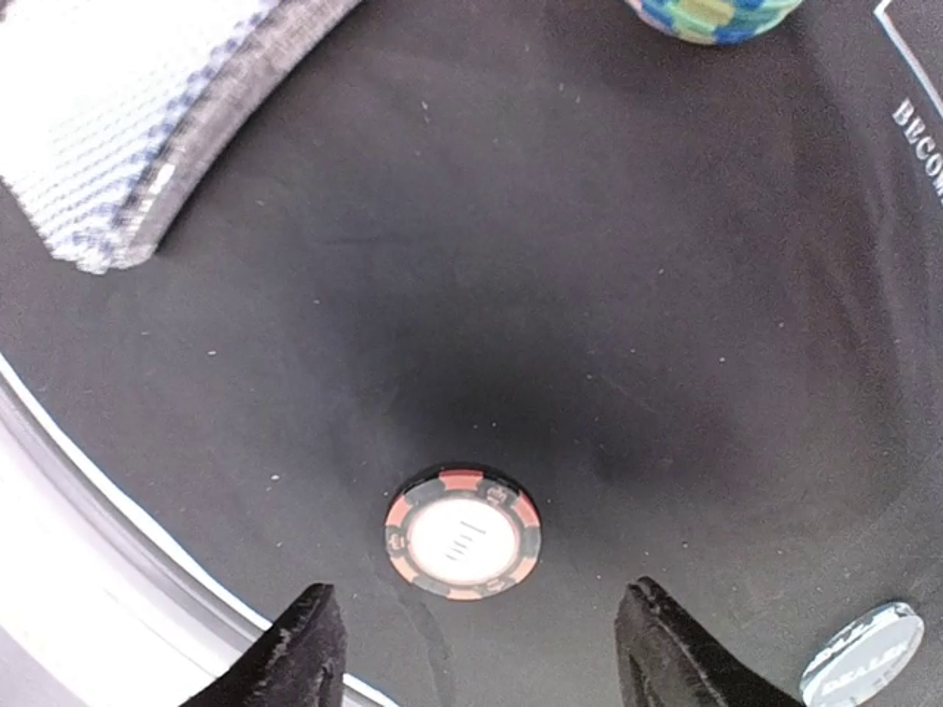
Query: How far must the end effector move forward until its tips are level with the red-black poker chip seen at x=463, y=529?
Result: 2.7 centimetres
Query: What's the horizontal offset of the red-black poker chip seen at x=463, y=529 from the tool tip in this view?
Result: 0.4 centimetres left
